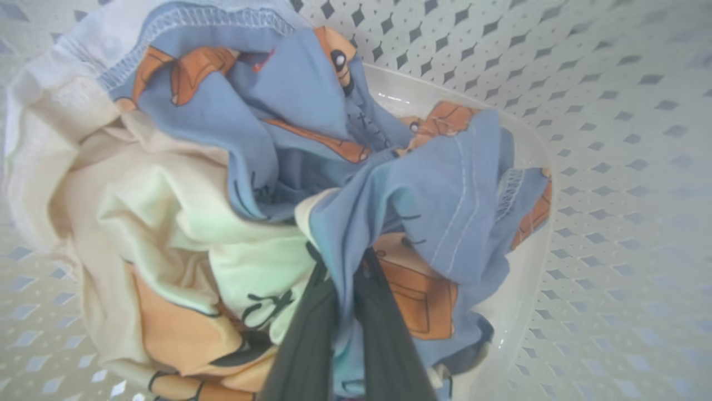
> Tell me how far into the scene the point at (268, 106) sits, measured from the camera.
11.3 cm
